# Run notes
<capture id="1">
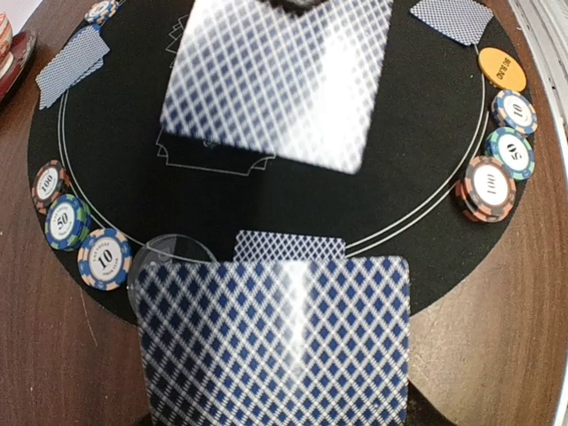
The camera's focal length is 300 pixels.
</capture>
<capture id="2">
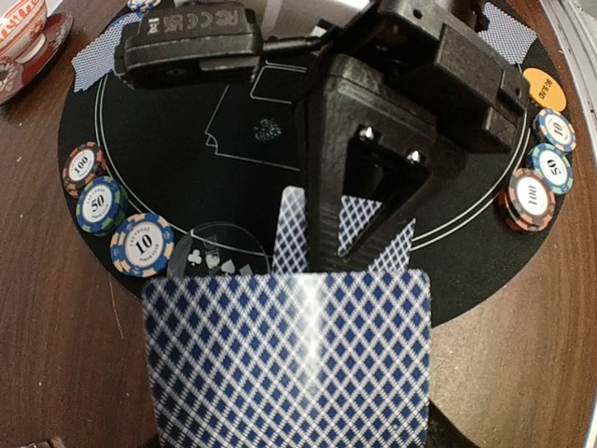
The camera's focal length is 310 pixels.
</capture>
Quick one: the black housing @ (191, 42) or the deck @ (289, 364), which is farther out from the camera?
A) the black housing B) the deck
A) the black housing
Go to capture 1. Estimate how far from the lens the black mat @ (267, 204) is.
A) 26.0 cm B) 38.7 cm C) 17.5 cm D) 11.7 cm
C) 17.5 cm
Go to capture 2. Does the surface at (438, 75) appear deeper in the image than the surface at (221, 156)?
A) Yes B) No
B) No
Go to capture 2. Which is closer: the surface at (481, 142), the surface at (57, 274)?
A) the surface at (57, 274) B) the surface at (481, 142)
B) the surface at (481, 142)
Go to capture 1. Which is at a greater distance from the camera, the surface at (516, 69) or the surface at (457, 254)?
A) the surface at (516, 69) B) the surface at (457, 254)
A) the surface at (516, 69)
